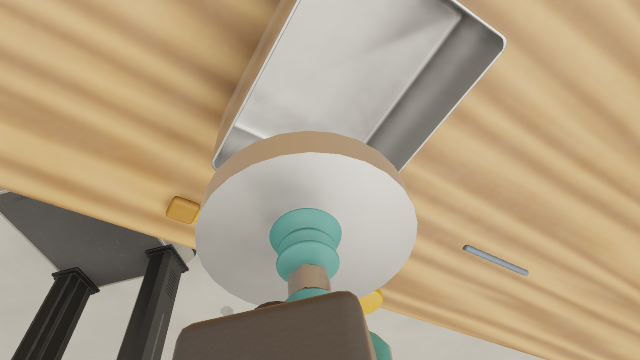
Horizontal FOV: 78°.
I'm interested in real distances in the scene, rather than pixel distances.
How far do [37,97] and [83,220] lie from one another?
1.015m

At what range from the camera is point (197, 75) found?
39.2cm

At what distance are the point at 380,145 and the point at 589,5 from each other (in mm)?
241

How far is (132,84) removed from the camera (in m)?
0.391

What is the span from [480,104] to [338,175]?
14.52 inches

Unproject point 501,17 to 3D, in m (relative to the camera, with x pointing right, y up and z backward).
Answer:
(0.176, 0.158, -0.384)

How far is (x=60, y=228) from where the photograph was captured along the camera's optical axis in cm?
127.3

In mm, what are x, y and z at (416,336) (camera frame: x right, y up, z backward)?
(566, -918, -2315)

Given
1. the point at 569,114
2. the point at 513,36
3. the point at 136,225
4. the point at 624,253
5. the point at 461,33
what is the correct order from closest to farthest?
the point at 461,33 → the point at 513,36 → the point at 569,114 → the point at 136,225 → the point at 624,253

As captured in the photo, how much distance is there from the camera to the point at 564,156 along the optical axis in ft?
1.623

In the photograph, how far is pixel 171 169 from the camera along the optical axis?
455 millimetres

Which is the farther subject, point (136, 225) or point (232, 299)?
point (232, 299)

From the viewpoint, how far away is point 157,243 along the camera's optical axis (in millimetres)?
1350

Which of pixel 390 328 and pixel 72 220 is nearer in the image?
pixel 72 220

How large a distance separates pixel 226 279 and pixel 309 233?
0.152 feet

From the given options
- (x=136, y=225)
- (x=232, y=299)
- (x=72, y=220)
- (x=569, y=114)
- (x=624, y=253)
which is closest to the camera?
(x=569, y=114)

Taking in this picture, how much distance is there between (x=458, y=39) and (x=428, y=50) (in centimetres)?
3.3

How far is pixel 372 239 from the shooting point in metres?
0.140

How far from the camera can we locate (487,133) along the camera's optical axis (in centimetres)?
46.4

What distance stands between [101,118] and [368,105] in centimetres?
28.0

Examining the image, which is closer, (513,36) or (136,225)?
(513,36)

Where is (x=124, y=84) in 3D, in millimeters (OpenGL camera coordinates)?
(-193, 94, -390)

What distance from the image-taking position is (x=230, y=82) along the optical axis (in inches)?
15.70
